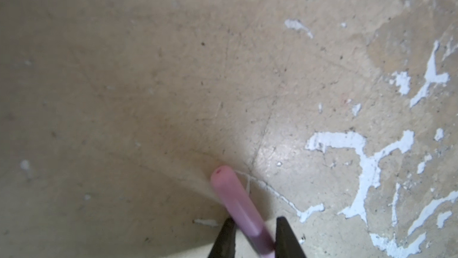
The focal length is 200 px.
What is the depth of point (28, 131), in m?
0.062
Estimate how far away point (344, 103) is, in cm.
9.5
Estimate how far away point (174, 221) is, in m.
0.086
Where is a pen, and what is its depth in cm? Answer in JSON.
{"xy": [236, 202], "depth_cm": 8.5}
